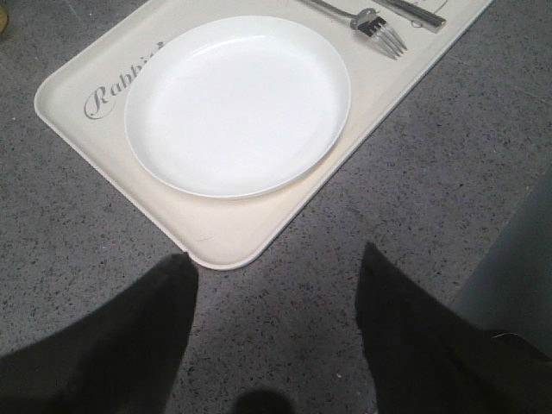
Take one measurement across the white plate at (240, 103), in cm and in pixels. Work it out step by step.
True span ≈ 18.3 cm
Edges: (125, 106), (348, 106)
Span in pixels = 348 - 125 = 223 px
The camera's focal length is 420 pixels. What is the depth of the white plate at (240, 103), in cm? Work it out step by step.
Distance from the camera = focal length * true span / span in pixels = 420 * 18.3 / 223 = 34.5 cm
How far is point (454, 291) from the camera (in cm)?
27.3
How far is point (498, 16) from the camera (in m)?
0.378
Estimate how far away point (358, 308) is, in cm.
11.8
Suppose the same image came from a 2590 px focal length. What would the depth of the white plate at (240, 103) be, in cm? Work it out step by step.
Distance from the camera = focal length * true span / span in pixels = 2590 * 18.3 / 223 = 212.5 cm
